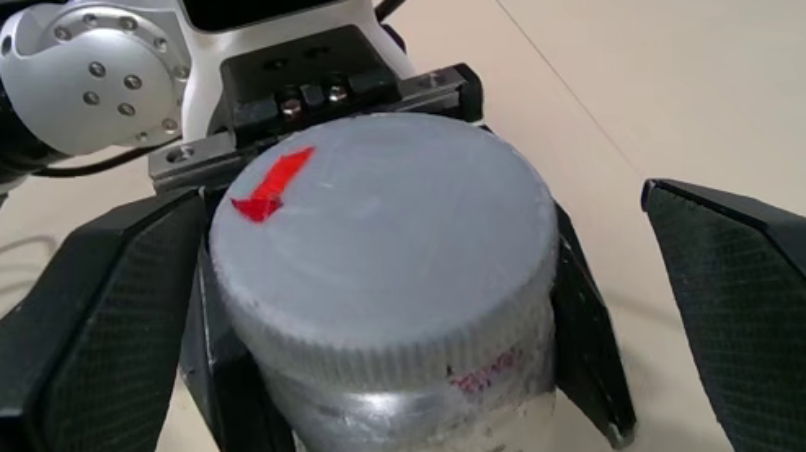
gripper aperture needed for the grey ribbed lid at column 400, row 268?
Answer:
4 cm
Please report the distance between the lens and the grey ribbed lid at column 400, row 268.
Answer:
8 cm
